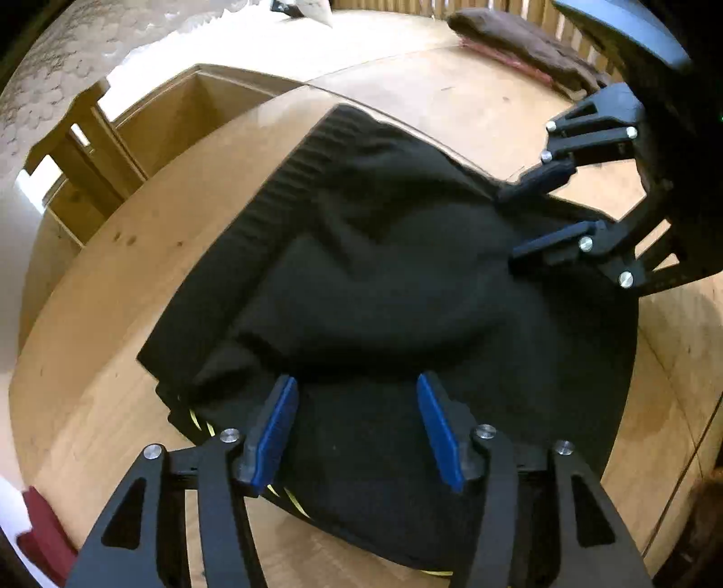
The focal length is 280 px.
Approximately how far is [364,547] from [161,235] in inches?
10.04

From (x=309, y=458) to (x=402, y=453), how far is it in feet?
0.138

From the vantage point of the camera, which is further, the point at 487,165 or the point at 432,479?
the point at 487,165

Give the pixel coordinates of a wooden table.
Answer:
(113,316)

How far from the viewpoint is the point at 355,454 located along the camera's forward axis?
0.114m

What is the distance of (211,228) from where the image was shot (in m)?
0.178

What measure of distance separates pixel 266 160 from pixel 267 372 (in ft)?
0.581

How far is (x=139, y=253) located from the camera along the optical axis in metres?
0.180

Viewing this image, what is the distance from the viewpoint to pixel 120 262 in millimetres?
180

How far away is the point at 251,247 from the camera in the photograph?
136mm

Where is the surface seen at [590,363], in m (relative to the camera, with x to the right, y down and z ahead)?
(0.137, 0.029, 0.122)

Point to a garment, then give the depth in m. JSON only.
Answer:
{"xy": [385, 280], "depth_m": 0.136}

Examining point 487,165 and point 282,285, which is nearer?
point 282,285

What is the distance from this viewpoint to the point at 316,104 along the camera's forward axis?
0.233m

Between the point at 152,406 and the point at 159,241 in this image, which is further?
the point at 159,241

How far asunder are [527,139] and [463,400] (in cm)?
25.1

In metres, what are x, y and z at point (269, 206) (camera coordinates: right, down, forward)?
(-0.049, -0.060, 0.142)

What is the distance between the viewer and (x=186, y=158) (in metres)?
0.225

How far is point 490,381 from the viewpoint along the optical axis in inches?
4.89
